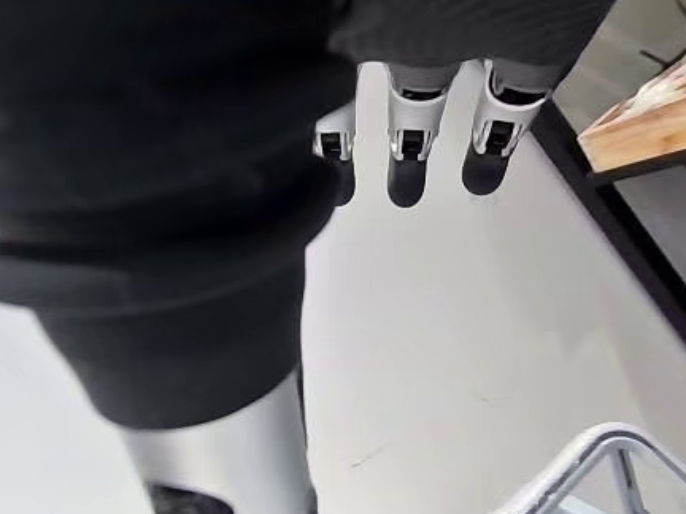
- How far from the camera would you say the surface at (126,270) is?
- 0.06 m
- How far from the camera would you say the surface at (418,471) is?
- 0.62 m
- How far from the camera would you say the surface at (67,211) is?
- 0.06 m
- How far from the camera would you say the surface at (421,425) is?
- 0.64 m
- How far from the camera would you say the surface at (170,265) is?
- 0.07 m
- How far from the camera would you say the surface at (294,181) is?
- 0.07 m
